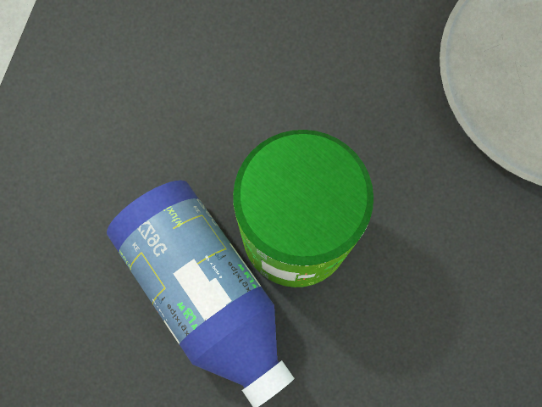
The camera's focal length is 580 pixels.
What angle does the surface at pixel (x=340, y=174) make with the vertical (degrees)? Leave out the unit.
90
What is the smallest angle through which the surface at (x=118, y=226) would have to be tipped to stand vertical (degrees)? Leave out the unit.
50
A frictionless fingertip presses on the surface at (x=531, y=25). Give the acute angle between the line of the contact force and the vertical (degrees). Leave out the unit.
0
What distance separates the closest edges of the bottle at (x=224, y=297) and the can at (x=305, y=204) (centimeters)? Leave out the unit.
0.5
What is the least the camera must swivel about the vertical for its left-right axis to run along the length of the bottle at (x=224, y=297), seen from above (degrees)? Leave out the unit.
54
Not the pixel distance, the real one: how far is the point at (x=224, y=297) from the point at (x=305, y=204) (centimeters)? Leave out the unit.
7.9
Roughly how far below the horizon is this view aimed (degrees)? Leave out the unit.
76
